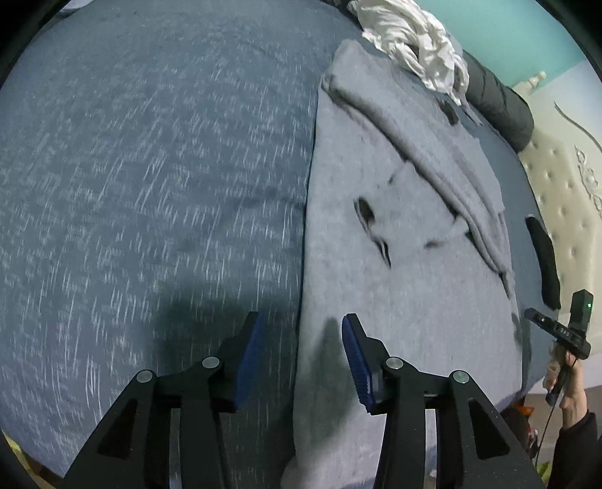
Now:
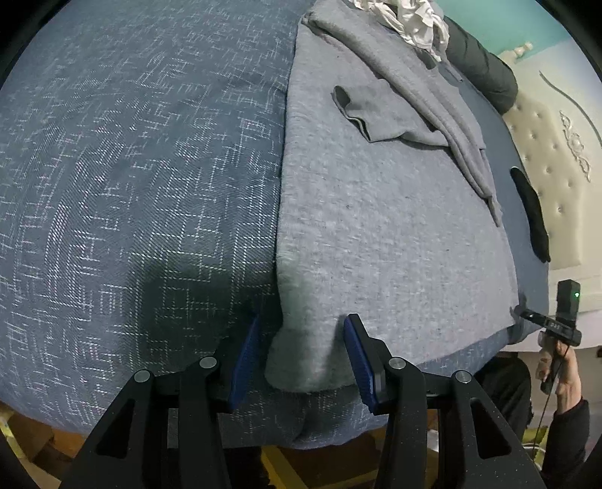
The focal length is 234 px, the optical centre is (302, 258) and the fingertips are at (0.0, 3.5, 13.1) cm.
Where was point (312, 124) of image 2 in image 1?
[331, 268]
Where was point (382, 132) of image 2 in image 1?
[404, 249]
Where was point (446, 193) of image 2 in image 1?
[460, 288]
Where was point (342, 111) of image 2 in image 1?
[364, 227]
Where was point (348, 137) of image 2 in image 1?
[368, 271]
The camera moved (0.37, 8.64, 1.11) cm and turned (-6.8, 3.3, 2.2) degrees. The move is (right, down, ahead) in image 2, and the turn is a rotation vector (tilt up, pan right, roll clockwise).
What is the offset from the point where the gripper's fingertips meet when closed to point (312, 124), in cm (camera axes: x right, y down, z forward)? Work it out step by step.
In image 1: (331, 268)
Lens distortion: too large to triangulate
Estimated depth ≈ 16.1 cm
Right of the camera ≈ 0.8 cm
Down from the camera ≈ -10.5 cm
From the fingertips = (right, down, depth) − fingertips = (0.8, -10.5, 16.1) − (0.0, 3.5, 13.1) = (0.8, -14.0, 3.0) cm
Between the fingers? no
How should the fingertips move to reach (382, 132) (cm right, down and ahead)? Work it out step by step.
In image 1: (404, 249)
Lens distortion: too large to triangulate
Estimated depth ≈ 19.9 cm
Right of the camera ≈ 8.0 cm
Down from the camera ≈ -12.7 cm
From the fingertips = (right, down, depth) − fingertips = (8.0, -12.7, 19.9) − (0.0, 3.5, 13.1) = (8.0, -16.2, 6.8) cm
Between the fingers? no
